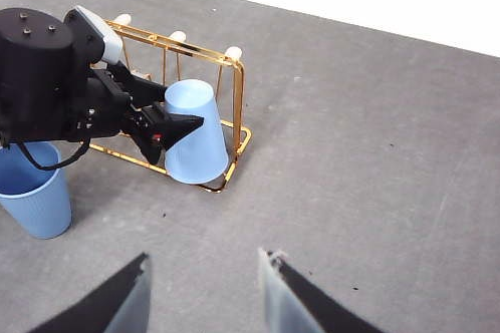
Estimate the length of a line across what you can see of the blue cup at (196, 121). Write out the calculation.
Physical size ≈ 12.5 cm
Endpoints: (196, 79), (196, 183)
Size in pixels = 183 - 79 = 104 px
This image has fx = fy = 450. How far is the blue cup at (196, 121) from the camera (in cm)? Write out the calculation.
Distance = focal length * physical size / size in pixels = 450 * 12.5 / 104 = 54.1 cm
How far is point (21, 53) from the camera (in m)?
0.334
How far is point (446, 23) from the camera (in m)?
0.782
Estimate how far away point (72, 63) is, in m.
0.364
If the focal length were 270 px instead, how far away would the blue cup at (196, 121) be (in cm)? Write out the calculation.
Distance = focal length * physical size / size in pixels = 270 * 12.5 / 104 = 32.5 cm
